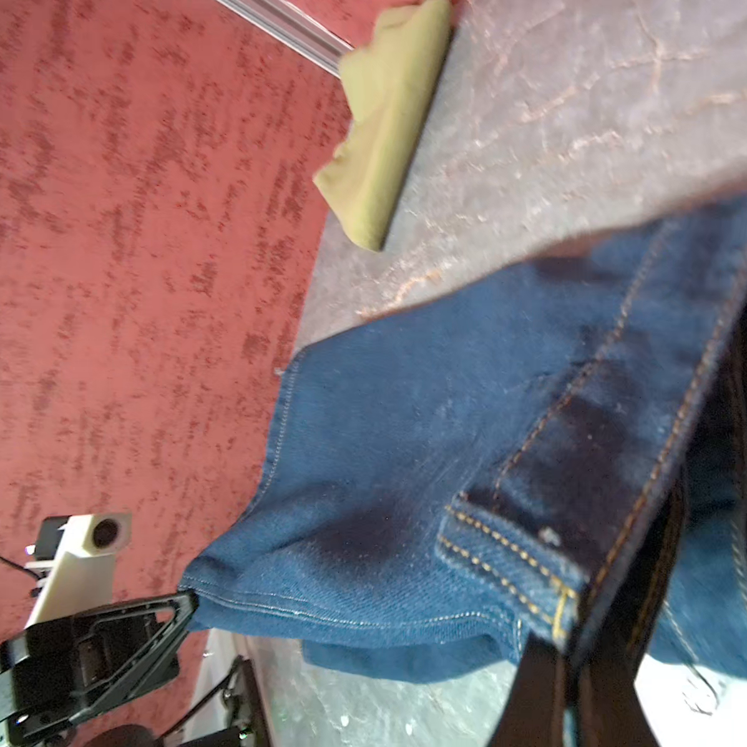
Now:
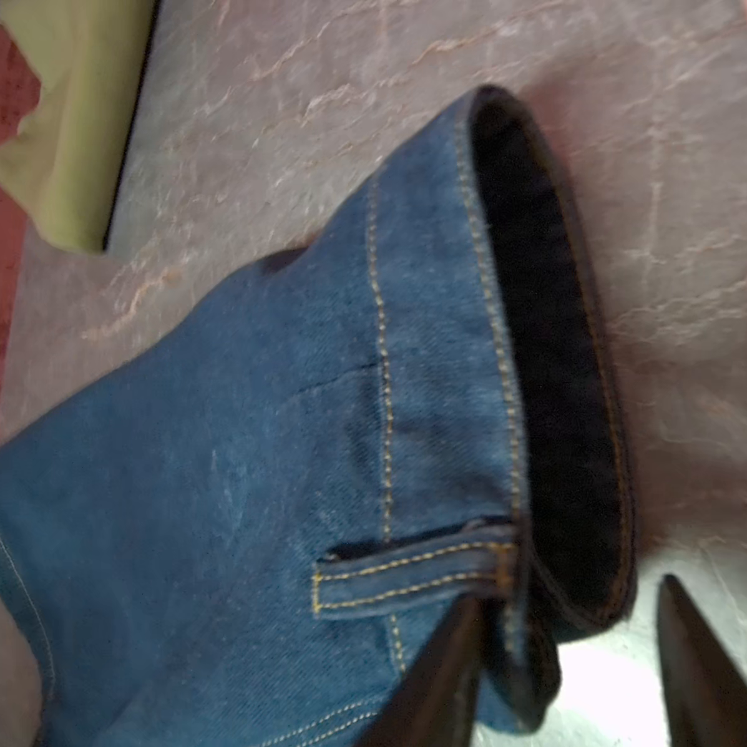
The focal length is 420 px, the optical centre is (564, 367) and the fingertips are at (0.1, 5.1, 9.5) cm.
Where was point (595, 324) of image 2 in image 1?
out of view
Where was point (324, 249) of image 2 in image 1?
[601, 276]
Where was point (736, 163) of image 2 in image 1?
out of view
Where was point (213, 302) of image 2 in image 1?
[486, 287]
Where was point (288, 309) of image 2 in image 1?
[555, 311]
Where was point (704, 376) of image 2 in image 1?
out of view
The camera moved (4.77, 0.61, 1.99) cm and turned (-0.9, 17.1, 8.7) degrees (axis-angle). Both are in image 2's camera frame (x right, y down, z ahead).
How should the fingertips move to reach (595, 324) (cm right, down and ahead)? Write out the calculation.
In image 1: out of view, so can't triangulate
Estimated depth ≈ 13.6 cm
Right of the camera = (x - centre x) * depth / focal length = (595 - 564) * 13.6 / 420 = 1.0 cm
Down from the camera = (y - centre y) * depth / focal length = (324 - 367) * 13.6 / 420 = -1.4 cm
From the fingertips = (right, down, depth) - fingertips = (1.0, -1.4, 13.6) - (0.1, 5.1, 9.5) = (0.9, -6.5, 4.1) cm
Would closing now pinch that exact spot? no
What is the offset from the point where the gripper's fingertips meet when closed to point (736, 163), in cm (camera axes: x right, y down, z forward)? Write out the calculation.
In image 1: out of view, so can't triangulate
Estimated depth ≈ 12.3 cm
Right of the camera ≈ 5.1 cm
Down from the camera ≈ -5.5 cm
From the fingertips = (right, down, depth) - fingertips = (5.1, -5.5, 12.3) - (0.1, 5.1, 9.5) = (5.0, -10.6, 2.8) cm
Would closing now pinch that exact spot? no
